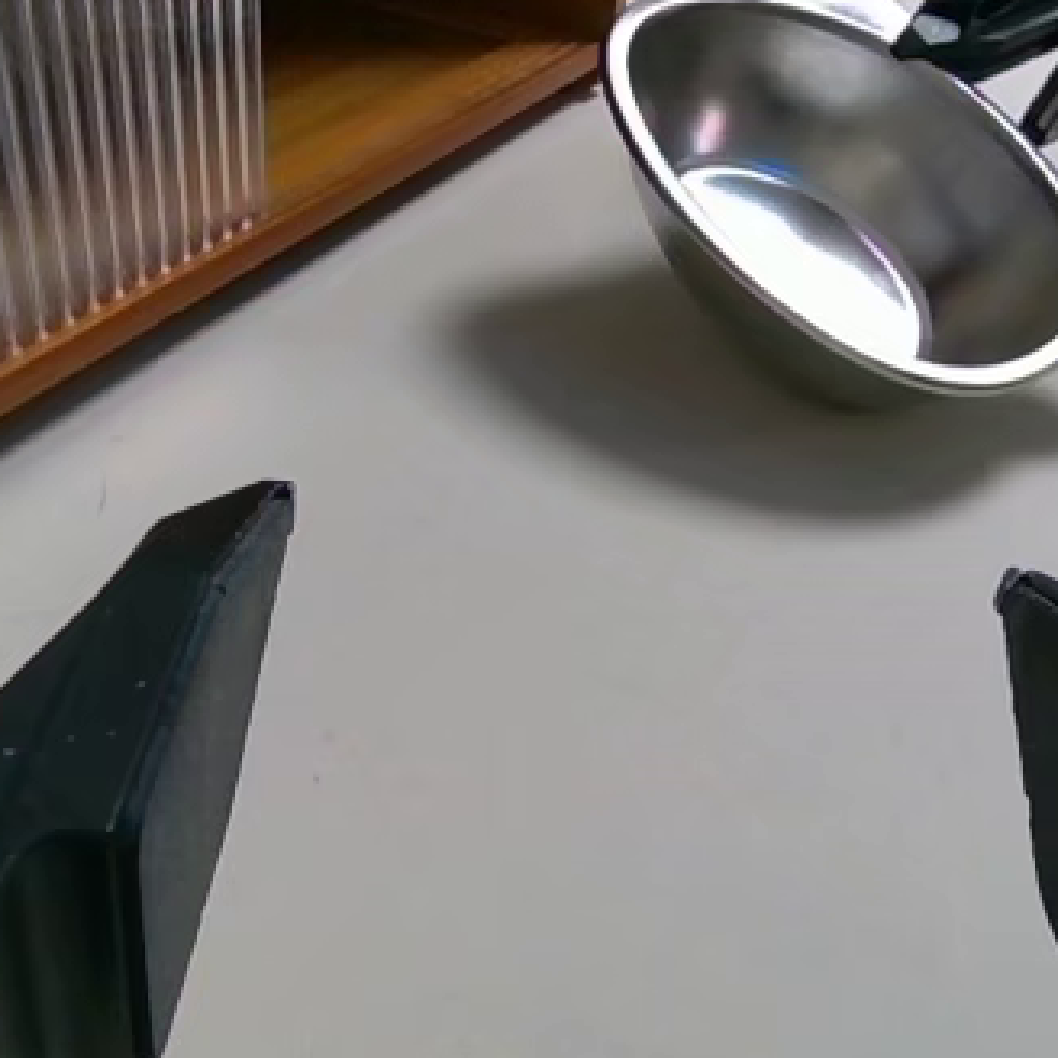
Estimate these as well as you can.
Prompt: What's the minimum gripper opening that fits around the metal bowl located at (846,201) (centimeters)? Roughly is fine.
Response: 14 centimeters.

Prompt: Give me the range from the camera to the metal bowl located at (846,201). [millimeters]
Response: 372 millimeters.

